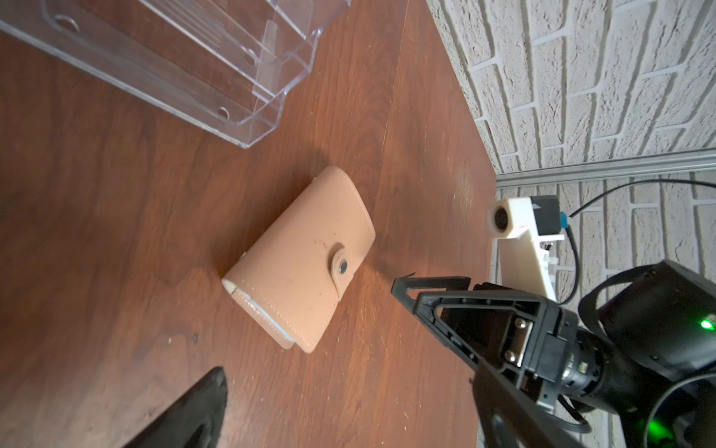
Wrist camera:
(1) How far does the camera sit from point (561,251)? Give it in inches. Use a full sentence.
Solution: The distance from the camera to point (561,251) is 26.2 inches.
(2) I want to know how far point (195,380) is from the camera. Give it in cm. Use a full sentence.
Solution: From the viewpoint of this photo, point (195,380) is 14.0 centimeters away.
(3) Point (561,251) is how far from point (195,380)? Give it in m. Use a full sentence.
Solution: distance from point (195,380) to point (561,251) is roughly 0.833 meters
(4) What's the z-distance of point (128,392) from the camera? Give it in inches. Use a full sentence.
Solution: From where the picture was taken, point (128,392) is about 4.7 inches away.
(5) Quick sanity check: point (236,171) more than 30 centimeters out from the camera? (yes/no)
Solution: no
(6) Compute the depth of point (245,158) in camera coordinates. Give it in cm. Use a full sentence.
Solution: The camera is separated from point (245,158) by 16.2 centimeters.
